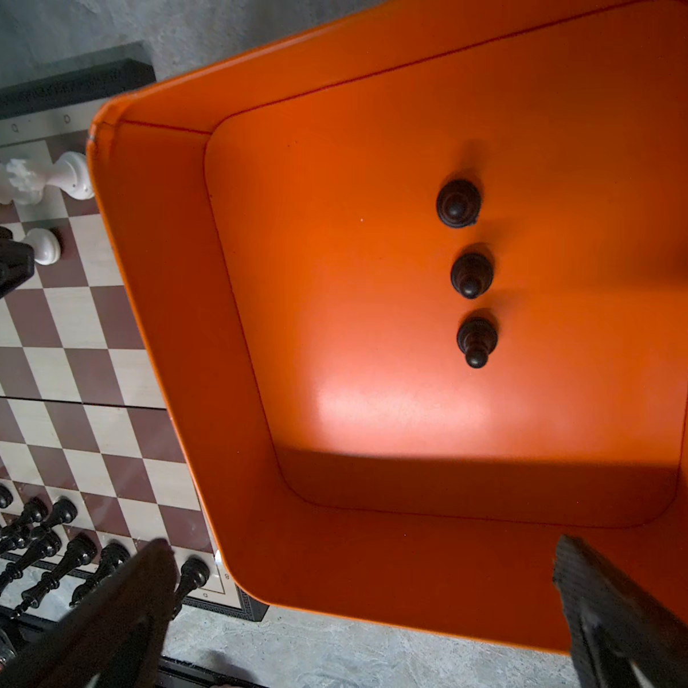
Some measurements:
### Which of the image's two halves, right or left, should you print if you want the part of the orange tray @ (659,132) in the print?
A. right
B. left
A

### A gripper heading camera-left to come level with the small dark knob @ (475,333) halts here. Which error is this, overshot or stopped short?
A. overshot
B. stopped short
A

